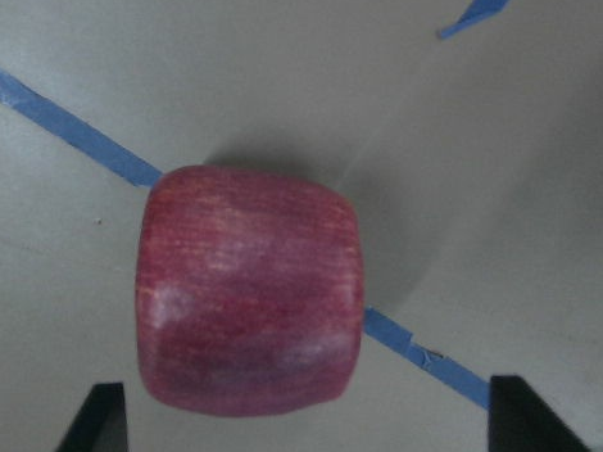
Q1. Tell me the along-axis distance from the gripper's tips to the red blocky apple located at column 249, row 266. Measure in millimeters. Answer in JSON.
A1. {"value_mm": 7}

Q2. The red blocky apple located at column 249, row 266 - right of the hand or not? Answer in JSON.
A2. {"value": false}

